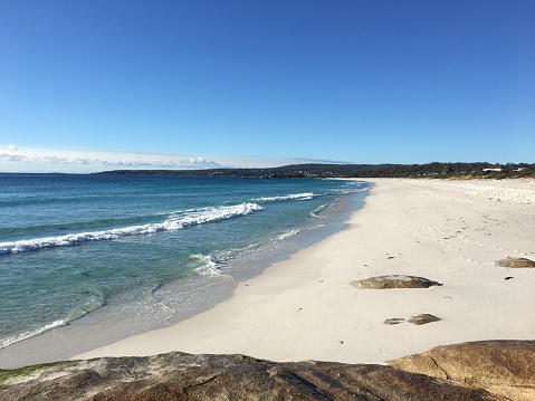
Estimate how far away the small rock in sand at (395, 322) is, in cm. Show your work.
Endpoints: (383, 321), (405, 321)
Actual size ≈ 39.5 cm
Size in pixels = 405 − 383 = 22 px
Focal length ≈ 380 px
Distance = focal length × actual size / size in pixels = 380 × 39.5 / 22 = 682.3 cm
